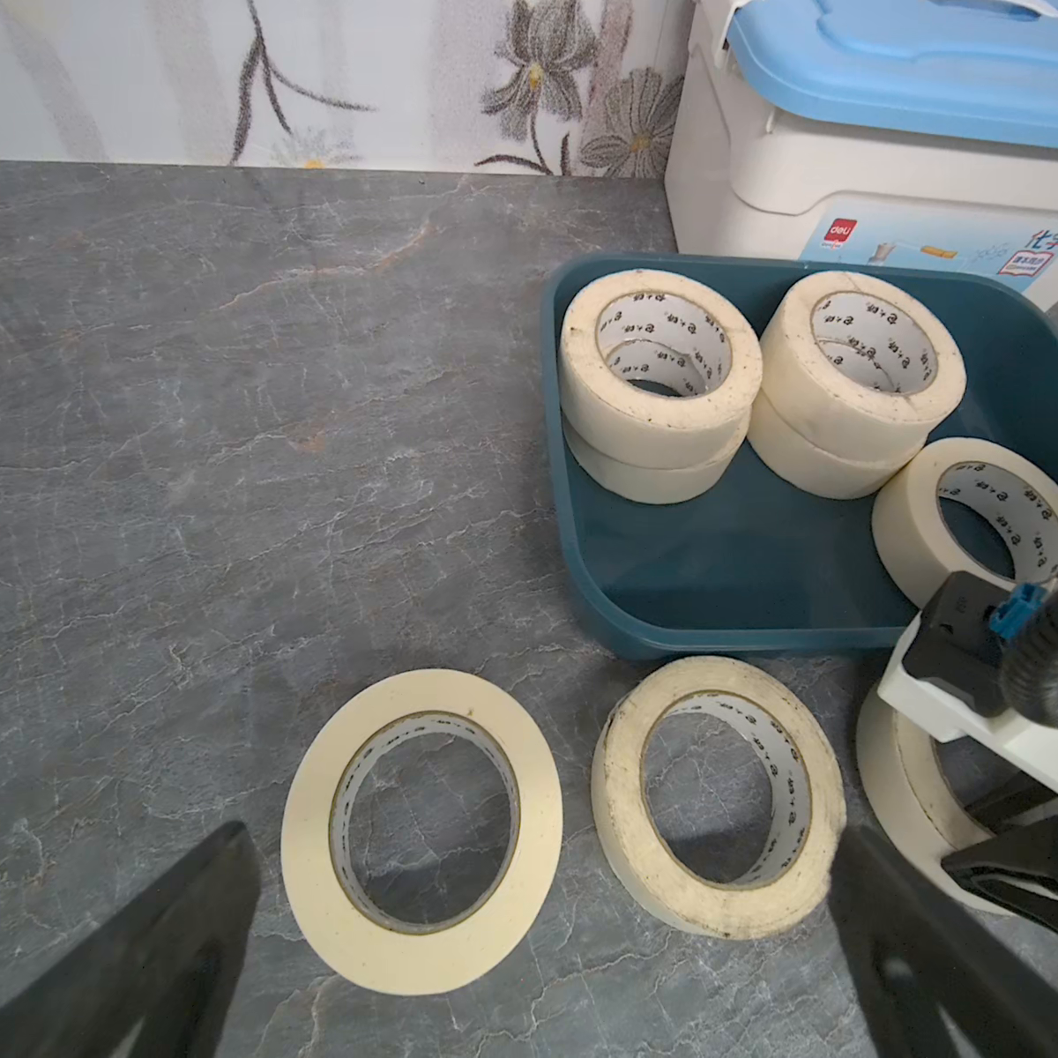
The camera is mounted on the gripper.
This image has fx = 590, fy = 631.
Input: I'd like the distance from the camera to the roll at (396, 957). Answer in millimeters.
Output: 225 mm
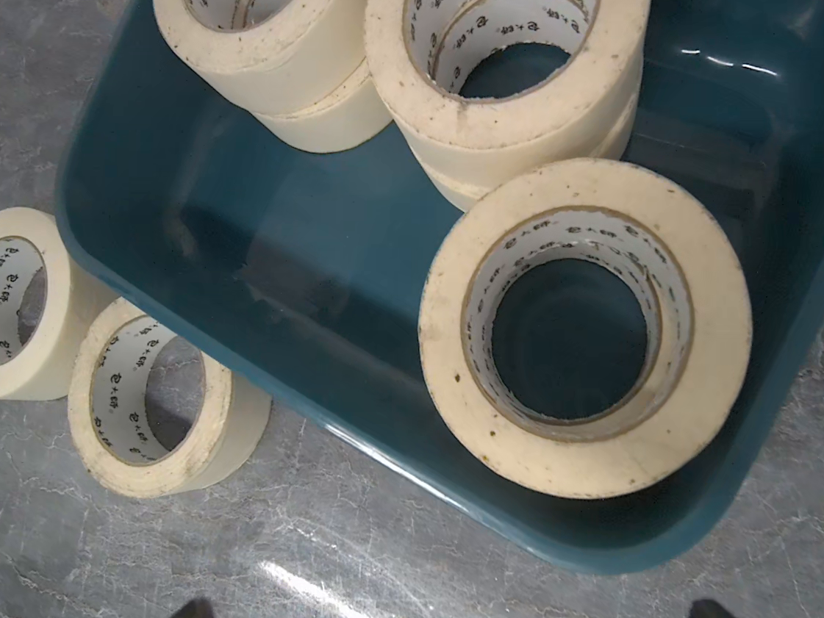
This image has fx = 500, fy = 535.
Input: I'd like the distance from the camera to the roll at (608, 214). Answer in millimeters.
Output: 180 mm
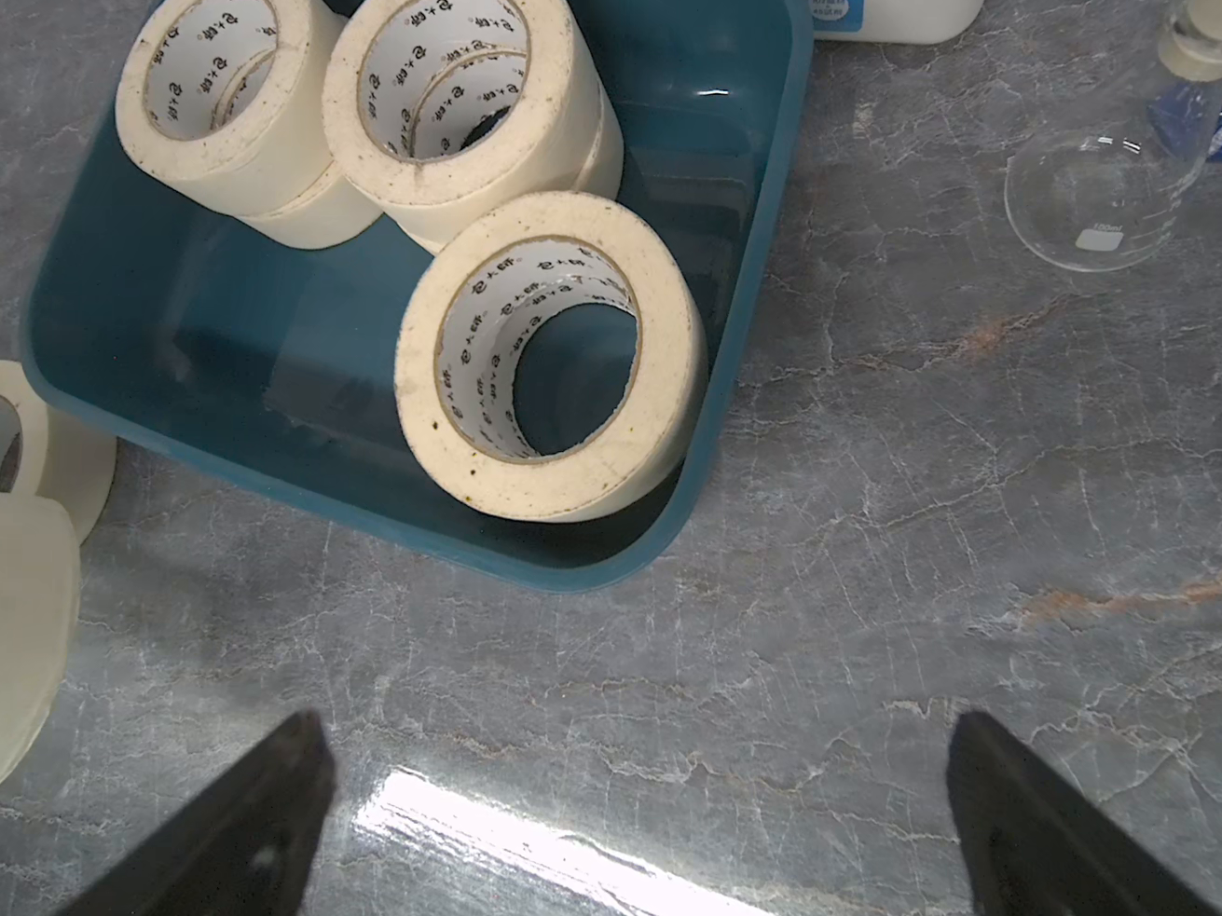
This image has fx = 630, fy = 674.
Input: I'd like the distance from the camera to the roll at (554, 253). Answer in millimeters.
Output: 247 mm
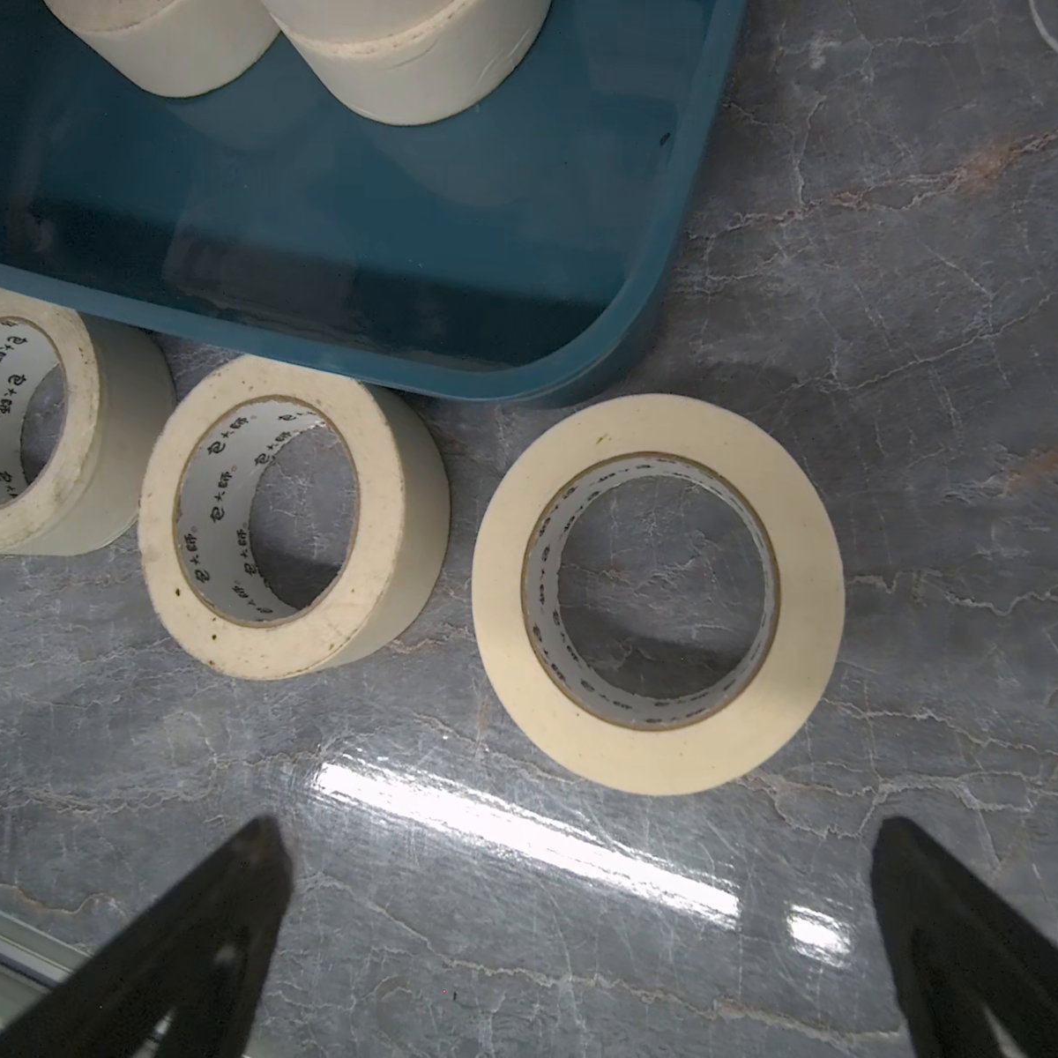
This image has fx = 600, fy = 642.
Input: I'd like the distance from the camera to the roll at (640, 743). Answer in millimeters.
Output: 180 mm
